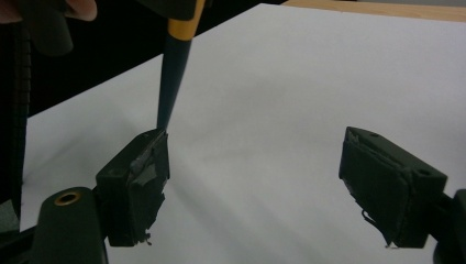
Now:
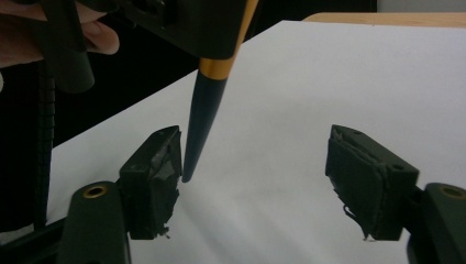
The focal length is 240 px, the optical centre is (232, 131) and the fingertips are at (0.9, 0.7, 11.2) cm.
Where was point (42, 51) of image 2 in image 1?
[21, 12]
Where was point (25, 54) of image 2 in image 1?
[4, 14]
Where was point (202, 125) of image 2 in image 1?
[171, 88]
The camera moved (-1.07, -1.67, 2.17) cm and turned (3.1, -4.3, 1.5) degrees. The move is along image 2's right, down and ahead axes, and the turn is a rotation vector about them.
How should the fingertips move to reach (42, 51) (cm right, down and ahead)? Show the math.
Same point in image 1: (21, 12)
Lens distortion: small, but the parallax is too slight for a reliable depth
Depth by eye ≈ 15.9 cm
Right of the camera ≈ -12.8 cm
Down from the camera ≈ -5.4 cm
From the fingertips = (right, down, depth) − fingertips = (-12.8, -5.4, 15.9) − (0.9, 0.7, 11.2) = (-13.7, -6.1, 4.7) cm
Is that point where the fingertips would close? no
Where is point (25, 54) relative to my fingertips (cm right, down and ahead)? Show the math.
Same point in image 1: (4, 14)
Lens distortion: small, but the parallax is too slight for a reliable depth
Depth by eye ≈ 16.0 cm
Right of the camera = (x − centre x) × depth / focal length = (25 − 232) × 16.0 / 240 = -13.8 cm
Down from the camera = (y − centre y) × depth / focal length = (54 − 131) × 16.0 / 240 = -5.1 cm
From the fingertips = (right, down, depth) − fingertips = (-13.8, -5.1, 16.0) − (0.9, 0.7, 11.2) = (-14.7, -5.8, 4.8) cm
Is that point where the fingertips would close? no
